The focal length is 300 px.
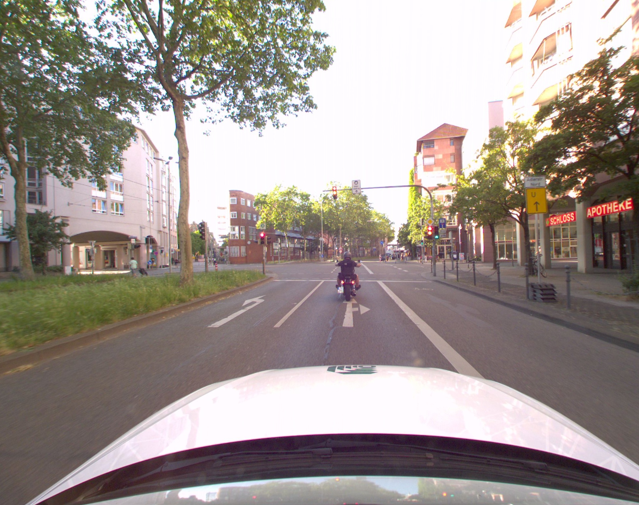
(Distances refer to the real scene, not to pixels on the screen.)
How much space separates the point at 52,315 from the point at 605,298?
12762mm

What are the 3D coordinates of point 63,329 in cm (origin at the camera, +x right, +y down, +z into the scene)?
(-464, 139, 596)

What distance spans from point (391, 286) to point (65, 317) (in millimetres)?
10379

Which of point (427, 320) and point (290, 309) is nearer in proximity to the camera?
point (427, 320)

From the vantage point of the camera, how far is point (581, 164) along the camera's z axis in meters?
8.53

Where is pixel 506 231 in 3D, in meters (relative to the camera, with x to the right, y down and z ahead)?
(26.34, -2.87, 39.42)

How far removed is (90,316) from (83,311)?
0.58 meters

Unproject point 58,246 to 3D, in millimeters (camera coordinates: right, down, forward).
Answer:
(-24803, -621, 31354)

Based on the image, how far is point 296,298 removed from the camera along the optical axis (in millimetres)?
10268

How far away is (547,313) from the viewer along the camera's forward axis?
20.5ft

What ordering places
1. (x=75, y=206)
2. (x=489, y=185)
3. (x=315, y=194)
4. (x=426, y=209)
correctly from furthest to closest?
(x=315, y=194) > (x=426, y=209) > (x=75, y=206) > (x=489, y=185)

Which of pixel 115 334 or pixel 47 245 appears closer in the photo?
pixel 115 334

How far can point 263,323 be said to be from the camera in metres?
6.80

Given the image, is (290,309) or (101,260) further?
(101,260)

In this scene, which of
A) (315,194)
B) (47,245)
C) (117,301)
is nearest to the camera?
(117,301)

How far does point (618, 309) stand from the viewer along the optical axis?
5977mm

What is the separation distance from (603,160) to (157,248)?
60.1 metres

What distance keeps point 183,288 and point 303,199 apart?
52.9 m

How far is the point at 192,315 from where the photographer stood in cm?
804

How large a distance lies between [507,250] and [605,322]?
50.3 m

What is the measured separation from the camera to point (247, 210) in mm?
77143

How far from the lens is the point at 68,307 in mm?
6792

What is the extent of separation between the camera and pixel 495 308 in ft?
24.5
